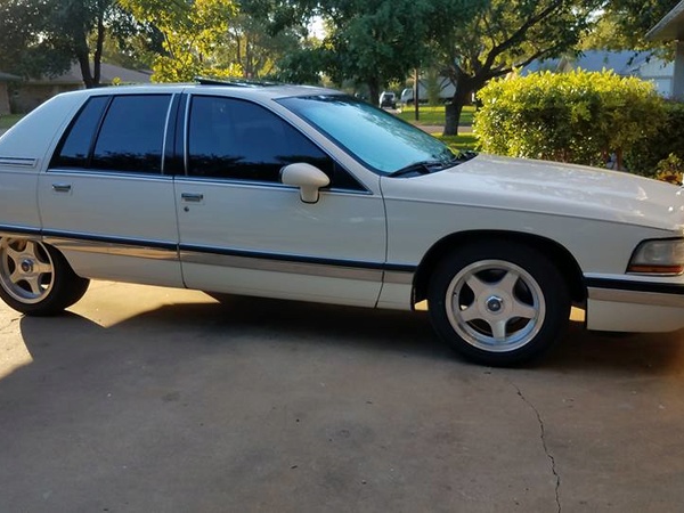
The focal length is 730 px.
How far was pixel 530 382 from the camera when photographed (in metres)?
4.14

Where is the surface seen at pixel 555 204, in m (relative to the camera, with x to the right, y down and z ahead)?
(1.18, -0.29, 4.04)

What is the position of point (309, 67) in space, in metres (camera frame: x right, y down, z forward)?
(-0.75, -4.33, 16.64)

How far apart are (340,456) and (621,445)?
52.2 inches

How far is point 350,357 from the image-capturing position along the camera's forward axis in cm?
458

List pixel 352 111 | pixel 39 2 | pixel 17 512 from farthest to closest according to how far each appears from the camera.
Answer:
pixel 39 2 → pixel 352 111 → pixel 17 512

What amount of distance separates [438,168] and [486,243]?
76cm

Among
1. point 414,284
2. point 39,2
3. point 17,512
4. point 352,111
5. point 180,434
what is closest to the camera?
point 17,512

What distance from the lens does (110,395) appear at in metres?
4.09

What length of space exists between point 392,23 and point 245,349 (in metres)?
12.4

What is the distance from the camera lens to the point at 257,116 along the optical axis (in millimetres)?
4743

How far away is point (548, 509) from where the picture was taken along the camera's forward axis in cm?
294

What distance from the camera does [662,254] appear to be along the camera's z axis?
3928 millimetres

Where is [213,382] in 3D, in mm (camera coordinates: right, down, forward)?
(-751, 738, 4234)

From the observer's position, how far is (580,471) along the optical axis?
10.5 ft

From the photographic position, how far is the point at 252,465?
3.31 meters

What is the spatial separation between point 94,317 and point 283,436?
8.42 feet

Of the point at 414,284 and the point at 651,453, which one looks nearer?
the point at 651,453

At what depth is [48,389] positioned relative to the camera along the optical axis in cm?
419

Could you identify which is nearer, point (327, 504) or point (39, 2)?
point (327, 504)

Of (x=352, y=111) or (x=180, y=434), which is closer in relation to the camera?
(x=180, y=434)

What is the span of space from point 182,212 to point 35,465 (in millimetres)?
1961

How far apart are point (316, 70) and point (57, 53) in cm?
2871
